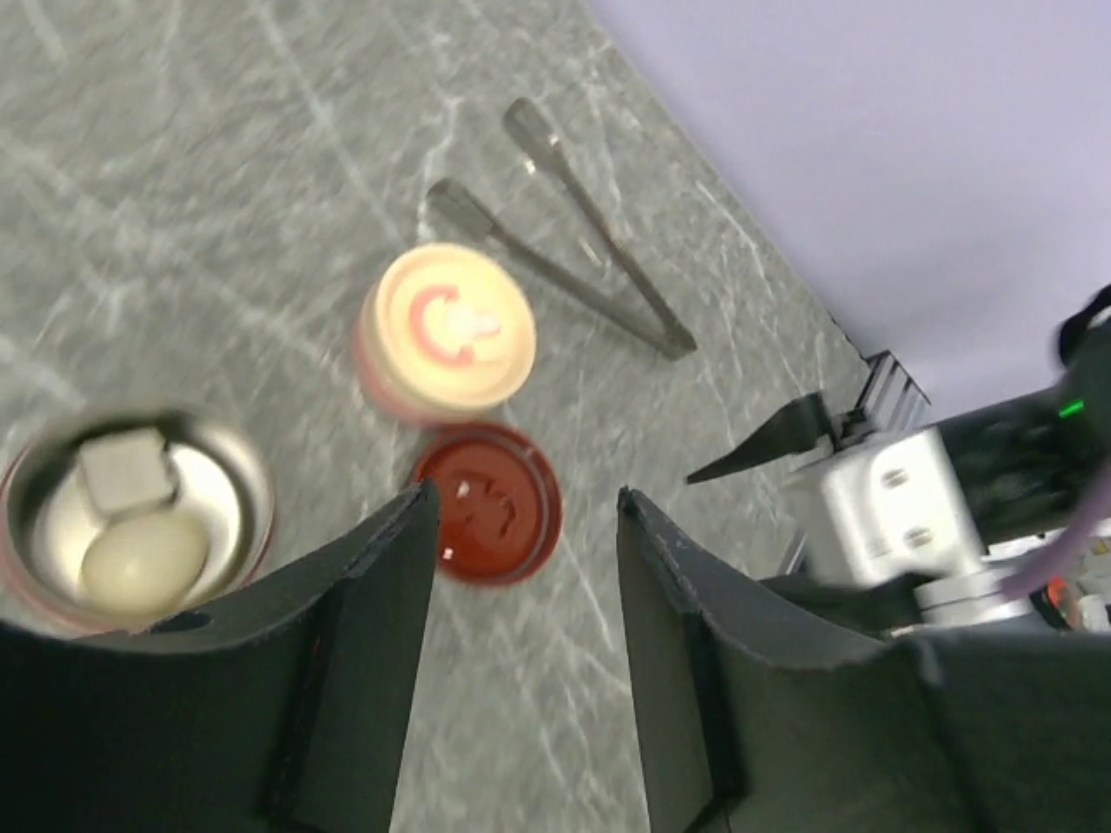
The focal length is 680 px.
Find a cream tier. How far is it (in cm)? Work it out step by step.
Location: (393, 373)
Opposite edges: (356, 334), (535, 334)
Size in pixels = 535 - 356 = 179 px
Actual size: about 12.1 cm
Distance from the camera = focal length * actual size / size in pixels = 680 * 12.1 / 179 = 46.0 cm
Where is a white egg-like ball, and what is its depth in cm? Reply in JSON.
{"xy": [143, 564], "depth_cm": 32.3}
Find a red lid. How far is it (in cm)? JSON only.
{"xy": [504, 521], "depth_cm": 48.6}
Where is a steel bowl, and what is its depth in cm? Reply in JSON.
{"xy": [35, 502], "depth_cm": 32.9}
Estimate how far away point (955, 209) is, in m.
0.702
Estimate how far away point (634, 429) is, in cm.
58.8
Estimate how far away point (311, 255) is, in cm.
47.7
